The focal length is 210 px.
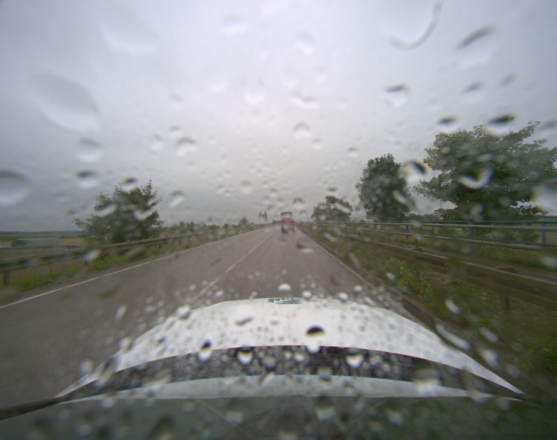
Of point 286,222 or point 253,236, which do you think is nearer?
point 253,236

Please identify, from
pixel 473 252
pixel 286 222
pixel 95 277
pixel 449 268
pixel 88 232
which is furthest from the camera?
pixel 286 222

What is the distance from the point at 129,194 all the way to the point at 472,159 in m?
20.2

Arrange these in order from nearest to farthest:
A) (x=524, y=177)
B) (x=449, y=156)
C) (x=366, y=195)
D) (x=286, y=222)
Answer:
1. (x=524, y=177)
2. (x=449, y=156)
3. (x=366, y=195)
4. (x=286, y=222)

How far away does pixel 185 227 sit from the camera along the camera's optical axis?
25.4 m

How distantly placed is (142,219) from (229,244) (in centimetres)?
667

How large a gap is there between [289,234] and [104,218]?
62.2 ft

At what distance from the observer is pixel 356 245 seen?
9.59 m

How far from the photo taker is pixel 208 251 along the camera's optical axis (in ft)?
34.5

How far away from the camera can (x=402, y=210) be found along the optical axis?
19.4 m

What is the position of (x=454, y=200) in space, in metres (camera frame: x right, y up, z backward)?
(8.53, 0.87, -10.31)

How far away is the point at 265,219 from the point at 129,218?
6190 centimetres

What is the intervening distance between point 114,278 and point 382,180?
755 inches

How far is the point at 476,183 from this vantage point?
910cm

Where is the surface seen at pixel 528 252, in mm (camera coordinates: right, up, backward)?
(6880, -939, -5826)

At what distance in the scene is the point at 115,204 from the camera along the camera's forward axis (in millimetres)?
13147

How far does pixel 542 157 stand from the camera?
783 cm

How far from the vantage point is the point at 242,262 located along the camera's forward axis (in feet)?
25.0

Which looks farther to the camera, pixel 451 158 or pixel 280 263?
pixel 451 158

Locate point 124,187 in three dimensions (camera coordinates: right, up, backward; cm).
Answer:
(-1133, 223, -1499)

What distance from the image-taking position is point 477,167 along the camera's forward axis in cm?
926

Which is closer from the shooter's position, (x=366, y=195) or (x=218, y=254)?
(x=218, y=254)

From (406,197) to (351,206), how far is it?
17286mm
